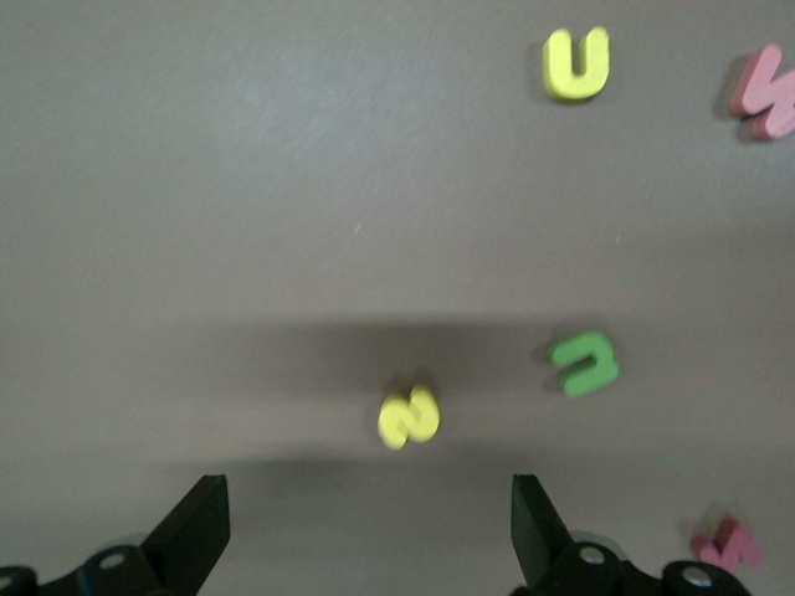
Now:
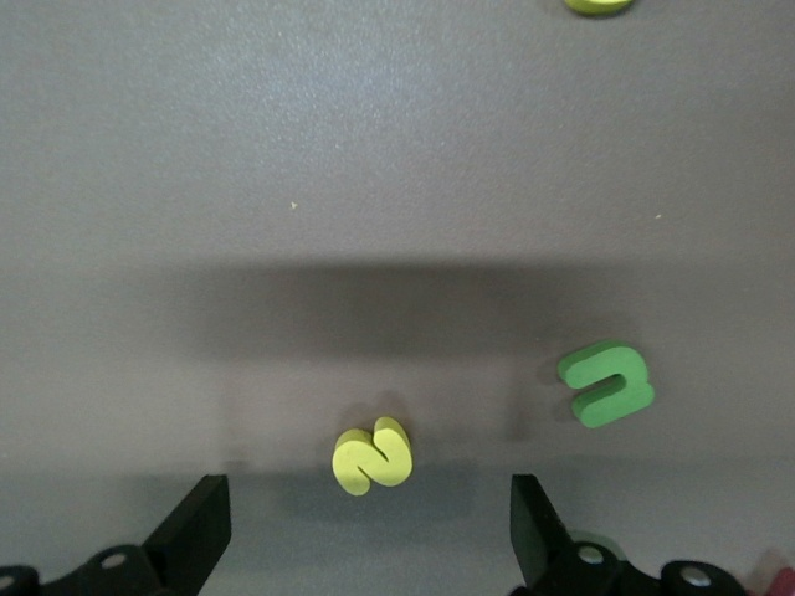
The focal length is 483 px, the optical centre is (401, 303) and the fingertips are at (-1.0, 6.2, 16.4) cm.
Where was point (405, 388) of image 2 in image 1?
[434, 363]
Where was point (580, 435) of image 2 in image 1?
[564, 404]
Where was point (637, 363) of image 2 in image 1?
[605, 345]
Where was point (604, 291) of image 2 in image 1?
[579, 297]
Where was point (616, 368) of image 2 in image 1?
[590, 350]
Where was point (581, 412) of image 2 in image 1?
[564, 386]
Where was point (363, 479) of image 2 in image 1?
[400, 436]
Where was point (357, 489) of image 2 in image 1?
[395, 444]
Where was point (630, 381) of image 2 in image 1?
[600, 361]
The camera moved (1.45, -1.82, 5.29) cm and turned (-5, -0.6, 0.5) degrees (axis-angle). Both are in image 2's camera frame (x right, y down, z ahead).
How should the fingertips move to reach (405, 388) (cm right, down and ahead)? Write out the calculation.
In image 1: (434, 363)
Lens distortion: small
Without the rotation = (434, 363) rotated by (5, 0.6, -0.5) degrees = (439, 320)
Shift in y = 320 - 388 = -68 px
Pixels from centre = 320 - 303 = 17 px
Depth = (focal length · move down - pixels from centre · move ahead) / shift = (483 · (-1.82) - 17 · 5.29) / (-68) = (-879.06 - 89.93) / (-68) = -968.99 / (-68) = 14.2 cm
Right of the camera = (x - centre x) · depth / focal length = (405 - 401) · 14.2 / 483 = 0.1 cm
Down from the camera = (y - centre y) · depth / focal length = (388 - 303) · 14.2 / 483 = 2.5 cm
From the fingertips = (right, down, depth) - fingertips = (0.1, 2.5, 14.2) - (-1.0, 6.2, 16.4) = (1.1, -3.7, -2.2) cm
Would the fingertips close on that exact spot? no
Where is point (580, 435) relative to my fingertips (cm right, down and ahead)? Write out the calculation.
In image 1: (564, 404)
Lens distortion: small
Without the rotation = (564, 404) rotated by (5, 0.6, -0.5) degrees = (568, 360)
Shift in y = 360 - 435 = -75 px
Pixels from centre = 360 - 303 = 57 px
Depth = (focal length · move down - pixels from centre · move ahead) / shift = (483 · (-1.82) - 57 · 5.29) / (-75) = (-879.06 - 301.53) / (-75) = -1180.59 / (-75) = 15.7 cm
Right of the camera = (x - centre x) · depth / focal length = (580 - 401) · 15.7 / 483 = 5.8 cm
Down from the camera = (y - centre y) · depth / focal length = (435 - 303) · 15.7 / 483 = 4.3 cm
From the fingertips = (right, down, depth) - fingertips = (5.8, 4.3, 15.7) - (-1.0, 6.2, 16.4) = (6.8, -1.9, -0.7) cm
Would the fingertips close on that exact spot? no
